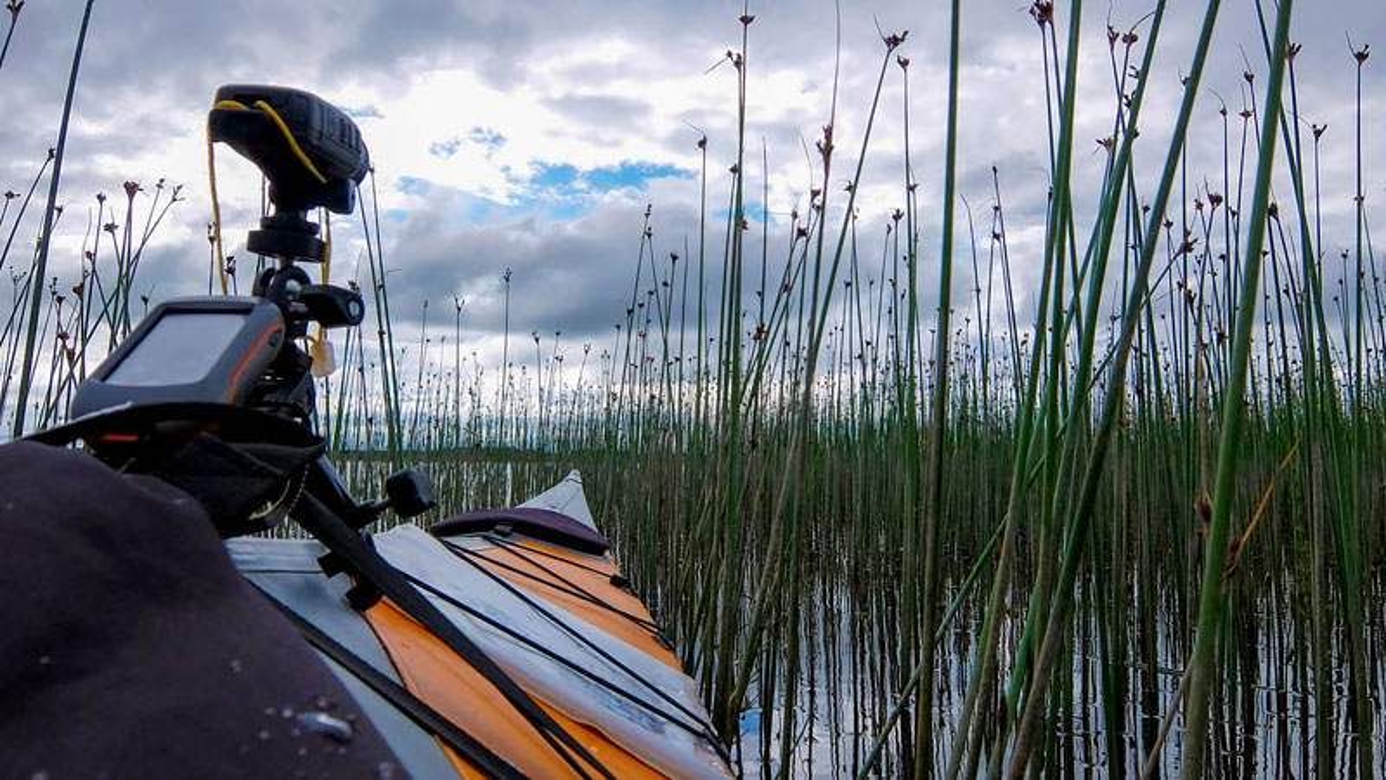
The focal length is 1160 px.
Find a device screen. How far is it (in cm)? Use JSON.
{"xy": [179, 349], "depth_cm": 60.1}
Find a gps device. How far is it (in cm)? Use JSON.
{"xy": [187, 354], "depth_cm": 59.6}
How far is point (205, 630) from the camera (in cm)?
45.8
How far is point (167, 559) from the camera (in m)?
0.470
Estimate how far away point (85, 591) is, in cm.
44.9
